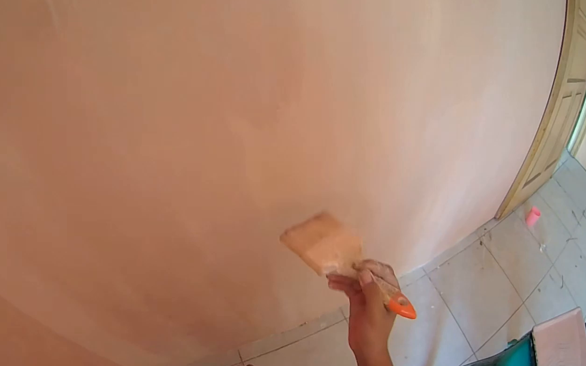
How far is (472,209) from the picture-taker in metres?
0.95

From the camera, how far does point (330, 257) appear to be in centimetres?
38.2

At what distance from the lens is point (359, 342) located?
353 millimetres

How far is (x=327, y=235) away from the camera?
0.41 m

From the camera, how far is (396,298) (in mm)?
338

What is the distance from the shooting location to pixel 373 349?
33.6cm

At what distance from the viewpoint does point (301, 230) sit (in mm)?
415

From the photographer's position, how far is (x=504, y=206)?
112.4 centimetres

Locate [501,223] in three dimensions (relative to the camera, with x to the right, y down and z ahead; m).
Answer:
(1.094, 0.155, 1.189)

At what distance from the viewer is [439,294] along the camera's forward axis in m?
0.97

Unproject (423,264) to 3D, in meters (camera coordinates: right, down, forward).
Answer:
(0.529, 0.297, 1.025)

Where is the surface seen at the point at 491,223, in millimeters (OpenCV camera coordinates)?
(1010, 155, 1186)
